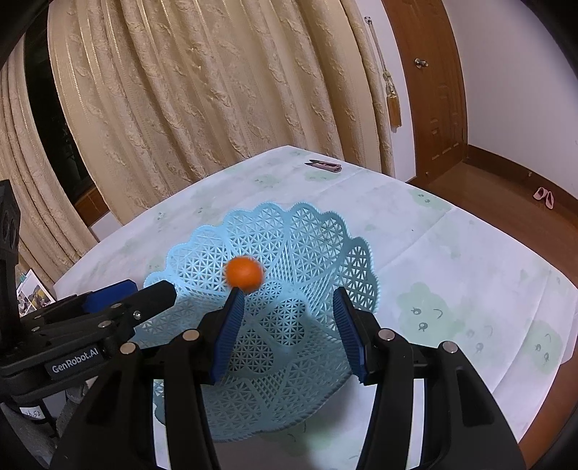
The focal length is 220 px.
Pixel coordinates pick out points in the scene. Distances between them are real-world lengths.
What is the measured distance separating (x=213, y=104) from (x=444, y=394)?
781mm

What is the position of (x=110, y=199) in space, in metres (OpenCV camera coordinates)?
(-0.591, -0.127, 0.563)

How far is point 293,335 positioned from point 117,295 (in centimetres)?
15.6

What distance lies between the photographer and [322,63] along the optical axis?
67.8 cm

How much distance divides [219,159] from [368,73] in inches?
27.67

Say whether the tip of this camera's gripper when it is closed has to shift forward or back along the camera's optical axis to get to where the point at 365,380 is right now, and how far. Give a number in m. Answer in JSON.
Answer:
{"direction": "back", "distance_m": 0.066}

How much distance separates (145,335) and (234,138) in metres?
0.65

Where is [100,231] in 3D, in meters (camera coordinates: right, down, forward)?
(-0.766, -0.022, 0.678)

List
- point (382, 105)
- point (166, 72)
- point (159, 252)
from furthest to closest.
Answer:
point (382, 105)
point (166, 72)
point (159, 252)

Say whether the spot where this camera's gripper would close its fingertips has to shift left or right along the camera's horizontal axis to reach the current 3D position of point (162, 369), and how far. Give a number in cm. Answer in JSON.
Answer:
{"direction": "left", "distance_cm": 4.7}

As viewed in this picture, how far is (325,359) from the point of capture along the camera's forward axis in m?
0.13

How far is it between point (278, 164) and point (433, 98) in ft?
4.95

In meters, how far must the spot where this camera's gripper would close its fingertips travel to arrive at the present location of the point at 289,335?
0.06

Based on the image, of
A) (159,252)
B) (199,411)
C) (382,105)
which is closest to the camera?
(199,411)

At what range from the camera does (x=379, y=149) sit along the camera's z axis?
892 mm

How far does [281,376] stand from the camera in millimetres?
138

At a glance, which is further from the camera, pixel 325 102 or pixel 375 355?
pixel 325 102

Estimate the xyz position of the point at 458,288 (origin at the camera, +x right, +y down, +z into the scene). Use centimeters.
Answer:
(14.8, 4.4, 14.5)

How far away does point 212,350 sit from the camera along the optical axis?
72 millimetres

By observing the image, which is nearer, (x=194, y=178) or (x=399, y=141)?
(x=194, y=178)

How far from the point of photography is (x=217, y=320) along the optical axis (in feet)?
0.29

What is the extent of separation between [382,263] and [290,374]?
13.0 cm

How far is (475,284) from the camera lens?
0.458 feet

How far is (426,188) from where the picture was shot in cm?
145.0

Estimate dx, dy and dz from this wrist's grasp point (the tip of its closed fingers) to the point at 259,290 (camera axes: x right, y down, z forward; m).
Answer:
(-0.028, 0.016, 0.086)

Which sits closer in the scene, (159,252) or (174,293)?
(174,293)

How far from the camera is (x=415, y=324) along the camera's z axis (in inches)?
5.52
